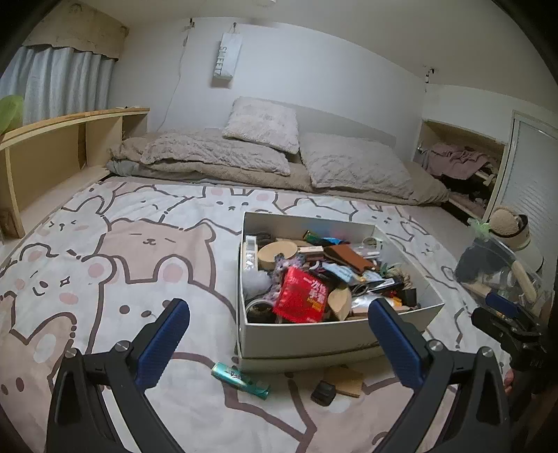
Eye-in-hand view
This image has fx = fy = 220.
Distance of point (176, 208) from the lens (centimetres)? Reply in plain English.
It's roughly 61.0 cm from the lens.
Point (272, 326) and point (381, 326): which of them is farther from the lens? Reply in plain English.
Probably point (272, 326).
point (331, 255) or point (338, 145) nearer to camera
Reply in plain English.
Point (331, 255), I think.
What is the Euclidean distance between point (176, 208) and point (308, 161) (centimetres)? Reply in plain English.
Around 69.7 cm, point to point.
